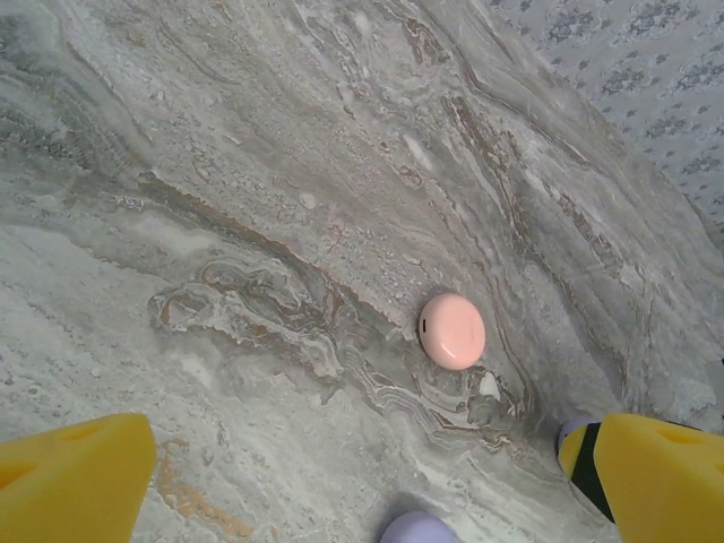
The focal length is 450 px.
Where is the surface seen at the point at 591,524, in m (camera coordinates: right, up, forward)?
(0.172, -0.194, 0.337)

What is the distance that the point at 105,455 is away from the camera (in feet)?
0.249

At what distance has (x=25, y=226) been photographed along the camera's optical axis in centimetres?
17.9

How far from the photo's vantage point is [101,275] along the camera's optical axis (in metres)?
0.190

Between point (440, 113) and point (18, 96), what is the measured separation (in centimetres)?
28.4

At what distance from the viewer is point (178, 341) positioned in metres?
0.201

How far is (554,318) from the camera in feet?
1.265

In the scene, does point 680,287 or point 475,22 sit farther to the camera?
point 680,287

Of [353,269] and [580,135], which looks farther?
[580,135]

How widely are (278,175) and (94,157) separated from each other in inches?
3.67

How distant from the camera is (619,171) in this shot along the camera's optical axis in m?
0.567

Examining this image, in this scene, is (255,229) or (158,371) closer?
(158,371)

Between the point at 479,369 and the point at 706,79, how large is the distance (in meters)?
0.525

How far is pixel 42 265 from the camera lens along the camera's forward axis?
0.179 metres

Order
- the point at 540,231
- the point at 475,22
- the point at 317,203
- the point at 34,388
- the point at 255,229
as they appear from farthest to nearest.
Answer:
the point at 475,22 > the point at 540,231 > the point at 317,203 > the point at 255,229 > the point at 34,388

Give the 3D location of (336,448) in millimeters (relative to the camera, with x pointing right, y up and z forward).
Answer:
(-16, -92, 232)

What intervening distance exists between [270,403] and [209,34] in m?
0.212

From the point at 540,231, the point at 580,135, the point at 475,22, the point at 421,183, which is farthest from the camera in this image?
the point at 580,135

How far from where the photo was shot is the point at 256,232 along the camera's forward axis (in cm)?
24.0

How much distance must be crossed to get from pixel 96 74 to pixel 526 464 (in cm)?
35.2

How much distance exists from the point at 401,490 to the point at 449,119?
28.8 cm

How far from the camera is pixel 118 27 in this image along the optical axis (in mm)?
226

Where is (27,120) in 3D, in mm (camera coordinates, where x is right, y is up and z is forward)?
(-147, 66, 190)
